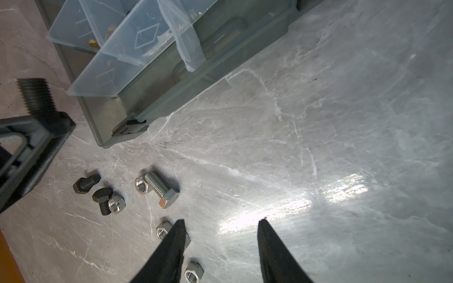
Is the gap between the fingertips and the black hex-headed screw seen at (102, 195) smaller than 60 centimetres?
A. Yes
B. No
A
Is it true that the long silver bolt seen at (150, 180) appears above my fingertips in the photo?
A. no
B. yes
B
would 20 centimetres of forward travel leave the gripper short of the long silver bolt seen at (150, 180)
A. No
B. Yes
A
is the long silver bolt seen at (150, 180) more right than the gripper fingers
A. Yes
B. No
B
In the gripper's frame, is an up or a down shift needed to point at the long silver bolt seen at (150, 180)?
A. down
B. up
A
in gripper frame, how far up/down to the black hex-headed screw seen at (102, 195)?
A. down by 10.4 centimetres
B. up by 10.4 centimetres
A
